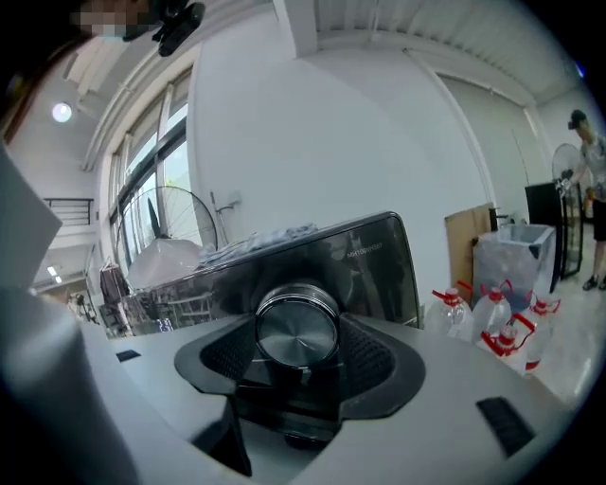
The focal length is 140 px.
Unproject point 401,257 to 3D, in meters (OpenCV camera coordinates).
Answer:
(0.081, 0.012, 0.103)

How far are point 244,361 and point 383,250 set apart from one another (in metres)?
0.126

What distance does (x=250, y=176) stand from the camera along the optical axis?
2.808 ft

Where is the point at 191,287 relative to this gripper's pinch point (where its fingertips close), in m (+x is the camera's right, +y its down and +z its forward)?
(-0.110, -0.006, 0.021)

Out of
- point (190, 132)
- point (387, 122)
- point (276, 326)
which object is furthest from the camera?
point (190, 132)

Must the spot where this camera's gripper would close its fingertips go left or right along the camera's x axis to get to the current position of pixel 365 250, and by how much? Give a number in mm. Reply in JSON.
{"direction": "right", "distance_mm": 56}

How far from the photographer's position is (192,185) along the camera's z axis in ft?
2.980

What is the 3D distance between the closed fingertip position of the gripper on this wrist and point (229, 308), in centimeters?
5.6

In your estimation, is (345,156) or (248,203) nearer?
(345,156)

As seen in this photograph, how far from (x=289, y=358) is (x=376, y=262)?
0.317 ft

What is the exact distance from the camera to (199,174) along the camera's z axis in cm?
89.5

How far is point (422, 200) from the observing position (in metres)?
0.733

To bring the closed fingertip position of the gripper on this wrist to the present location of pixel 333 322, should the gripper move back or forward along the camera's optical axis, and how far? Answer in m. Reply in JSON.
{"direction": "back", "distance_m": 0.024}

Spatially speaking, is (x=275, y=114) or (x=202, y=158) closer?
(x=275, y=114)

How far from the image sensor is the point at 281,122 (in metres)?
0.787

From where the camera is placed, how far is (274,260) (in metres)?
0.103

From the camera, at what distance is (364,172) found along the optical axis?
768 millimetres

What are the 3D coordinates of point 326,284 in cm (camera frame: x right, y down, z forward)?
(1.8, 3.0, 10.0)

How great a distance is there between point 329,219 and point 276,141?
611 millimetres

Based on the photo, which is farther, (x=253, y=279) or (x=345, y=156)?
(x=345, y=156)

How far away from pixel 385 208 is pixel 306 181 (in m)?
0.505

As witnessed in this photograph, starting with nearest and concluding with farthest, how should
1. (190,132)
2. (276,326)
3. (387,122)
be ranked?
(276,326) < (387,122) < (190,132)

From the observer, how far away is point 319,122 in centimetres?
76.0

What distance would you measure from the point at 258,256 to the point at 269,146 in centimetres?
97.3

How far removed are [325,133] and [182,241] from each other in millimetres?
946

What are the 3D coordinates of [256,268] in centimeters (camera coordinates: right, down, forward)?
(-3.4, 1.9, 10.3)

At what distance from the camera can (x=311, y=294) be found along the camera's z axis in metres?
0.090
